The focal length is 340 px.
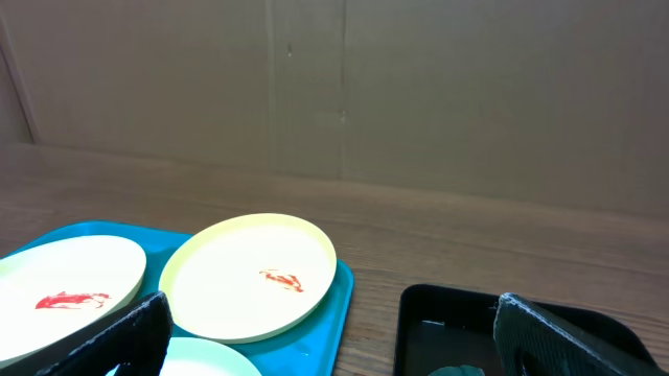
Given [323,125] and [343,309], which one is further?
[323,125]

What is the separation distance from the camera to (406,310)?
0.31 meters

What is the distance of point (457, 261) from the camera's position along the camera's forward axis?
424mm

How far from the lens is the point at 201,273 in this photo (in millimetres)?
378

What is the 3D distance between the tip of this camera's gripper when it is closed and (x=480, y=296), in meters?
0.26

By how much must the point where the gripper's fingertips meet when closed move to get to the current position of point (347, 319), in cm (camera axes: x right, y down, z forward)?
(1.6, 9.8, 24.4)

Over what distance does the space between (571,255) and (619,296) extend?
2.96 inches

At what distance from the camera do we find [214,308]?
1.101 ft

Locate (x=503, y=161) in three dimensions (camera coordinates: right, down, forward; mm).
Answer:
(288, -42, 567)

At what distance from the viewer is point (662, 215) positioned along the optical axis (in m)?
0.53

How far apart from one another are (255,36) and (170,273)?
1.435 feet

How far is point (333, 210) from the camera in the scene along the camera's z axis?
548mm

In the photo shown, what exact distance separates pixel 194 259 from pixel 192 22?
0.47m

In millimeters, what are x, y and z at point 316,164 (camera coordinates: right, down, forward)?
(-30, -43, 666)

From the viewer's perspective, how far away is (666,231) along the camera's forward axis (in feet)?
1.62

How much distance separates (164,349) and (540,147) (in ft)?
1.97

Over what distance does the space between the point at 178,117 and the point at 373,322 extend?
0.60 m

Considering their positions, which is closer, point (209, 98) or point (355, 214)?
point (355, 214)

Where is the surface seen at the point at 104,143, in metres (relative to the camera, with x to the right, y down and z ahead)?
(-0.545, -0.103, 0.806)

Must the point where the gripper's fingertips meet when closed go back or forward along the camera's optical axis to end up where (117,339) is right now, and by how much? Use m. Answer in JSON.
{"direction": "back", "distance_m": 0.022}

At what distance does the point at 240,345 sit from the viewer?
12.00 inches

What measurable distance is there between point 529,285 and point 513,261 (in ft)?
0.15

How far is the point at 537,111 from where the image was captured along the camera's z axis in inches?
20.66

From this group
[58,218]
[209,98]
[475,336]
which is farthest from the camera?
[209,98]

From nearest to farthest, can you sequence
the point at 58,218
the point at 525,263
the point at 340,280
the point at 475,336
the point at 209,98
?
the point at 475,336, the point at 340,280, the point at 525,263, the point at 58,218, the point at 209,98

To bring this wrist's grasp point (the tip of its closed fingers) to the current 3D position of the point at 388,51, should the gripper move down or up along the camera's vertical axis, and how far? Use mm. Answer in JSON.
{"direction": "up", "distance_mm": 255}

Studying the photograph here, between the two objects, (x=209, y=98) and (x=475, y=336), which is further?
(x=209, y=98)
